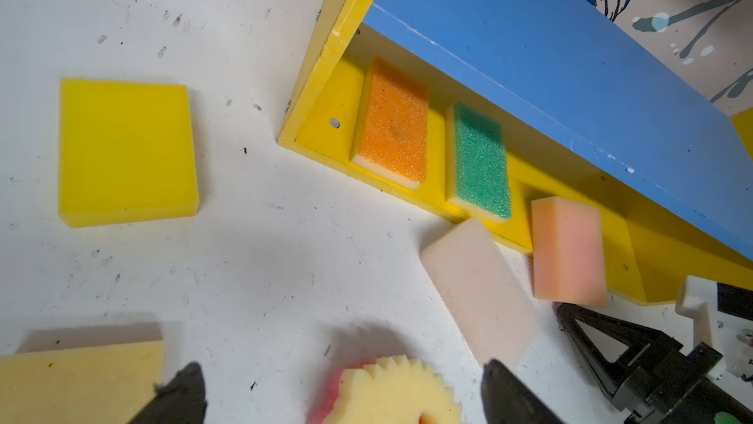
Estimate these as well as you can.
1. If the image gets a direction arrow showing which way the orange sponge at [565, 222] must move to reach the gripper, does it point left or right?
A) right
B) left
B
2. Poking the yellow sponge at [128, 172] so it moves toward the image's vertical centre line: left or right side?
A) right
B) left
B
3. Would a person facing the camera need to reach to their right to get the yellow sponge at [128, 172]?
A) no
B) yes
B
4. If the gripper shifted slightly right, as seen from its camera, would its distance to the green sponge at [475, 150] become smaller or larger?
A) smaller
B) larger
A
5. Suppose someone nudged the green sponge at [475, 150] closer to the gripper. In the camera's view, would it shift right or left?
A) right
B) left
B
